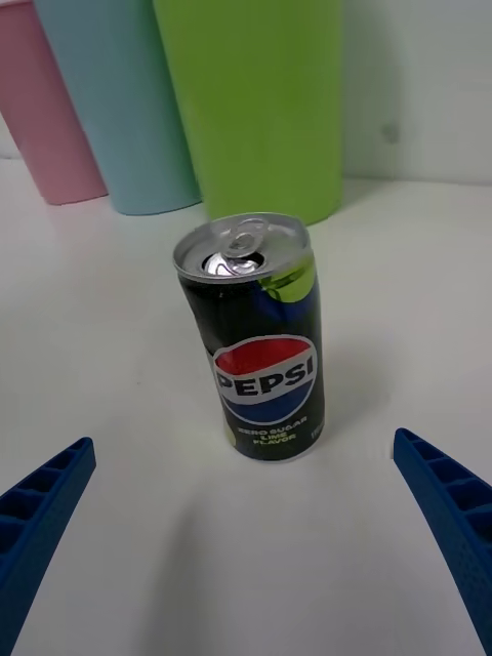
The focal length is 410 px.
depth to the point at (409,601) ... 13.7 centimetres
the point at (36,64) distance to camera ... 46.3 centimetres
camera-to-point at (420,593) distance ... 13.8 centimetres
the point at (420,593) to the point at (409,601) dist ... 0.5 centimetres
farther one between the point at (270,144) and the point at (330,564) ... The point at (270,144)
